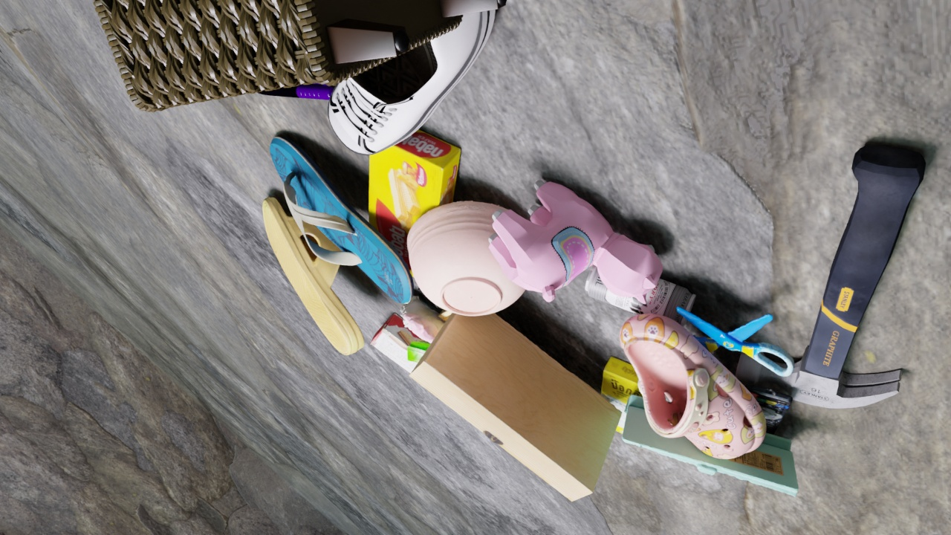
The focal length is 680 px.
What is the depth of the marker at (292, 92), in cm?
78.2
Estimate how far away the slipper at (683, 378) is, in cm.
68.4
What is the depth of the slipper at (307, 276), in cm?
103.2
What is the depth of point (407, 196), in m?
0.77
